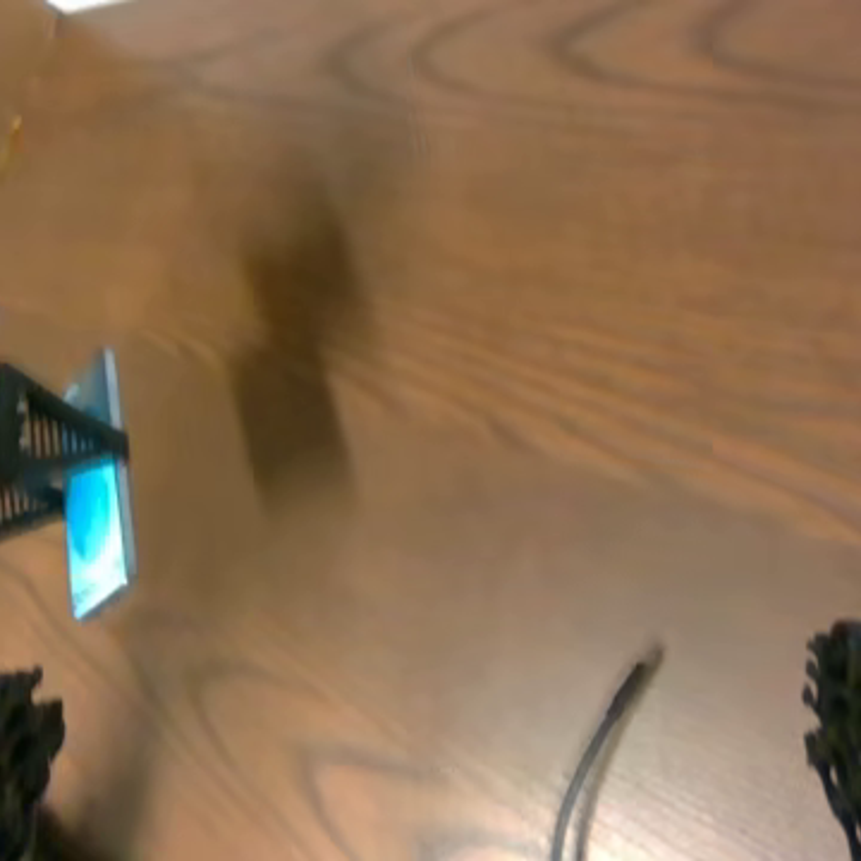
[request] How far left/right must the TCP travel to sit in line with the phone? I need it in millimetres. No need to be exact. Format: JSON Count right as positive.
[reply] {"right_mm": -161}
[request] Along the gripper's pointing direction, would the phone lie beyond a 500mm advance? Format: JSON
[reply] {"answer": false}
